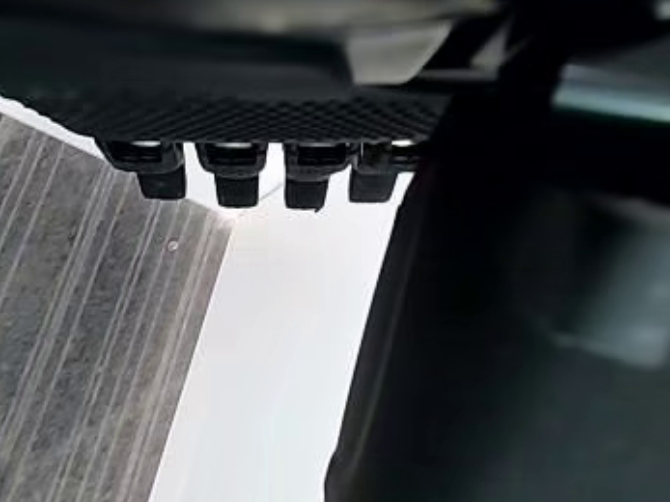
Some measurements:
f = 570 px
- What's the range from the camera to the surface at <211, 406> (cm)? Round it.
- 56 centimeters or so.
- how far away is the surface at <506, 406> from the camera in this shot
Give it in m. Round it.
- Somewhere near 0.05 meters.
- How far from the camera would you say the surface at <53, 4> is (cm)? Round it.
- Maybe 5 centimeters.
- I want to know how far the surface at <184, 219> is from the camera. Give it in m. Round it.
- Looks like 0.71 meters.
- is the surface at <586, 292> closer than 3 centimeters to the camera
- No.
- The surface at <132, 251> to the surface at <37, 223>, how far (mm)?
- Close to 108 millimeters.
